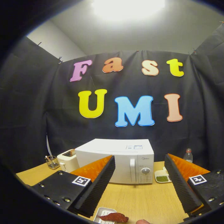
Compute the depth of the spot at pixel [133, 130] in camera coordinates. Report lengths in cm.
84.5 cm.
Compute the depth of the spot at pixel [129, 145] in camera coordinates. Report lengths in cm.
50.8 cm.
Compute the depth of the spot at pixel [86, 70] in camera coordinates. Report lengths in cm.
106.9 cm.
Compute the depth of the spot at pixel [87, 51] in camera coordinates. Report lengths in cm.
185.7 cm.
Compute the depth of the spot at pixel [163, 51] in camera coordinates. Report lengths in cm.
88.8 cm.
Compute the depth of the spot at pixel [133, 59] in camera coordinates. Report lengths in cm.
93.5 cm.
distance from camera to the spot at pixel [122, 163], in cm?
39.1 cm.
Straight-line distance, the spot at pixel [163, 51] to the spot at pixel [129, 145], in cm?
120.1 cm.
